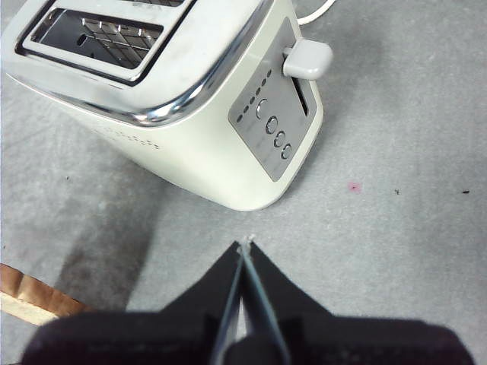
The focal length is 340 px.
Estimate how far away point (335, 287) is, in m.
0.297
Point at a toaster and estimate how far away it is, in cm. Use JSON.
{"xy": [200, 87], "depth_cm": 19.7}
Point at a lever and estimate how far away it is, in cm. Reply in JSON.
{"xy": [308, 61], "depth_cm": 22.8}
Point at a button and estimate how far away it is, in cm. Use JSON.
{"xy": [271, 125], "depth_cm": 25.8}
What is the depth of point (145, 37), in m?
0.243
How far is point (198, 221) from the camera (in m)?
0.373
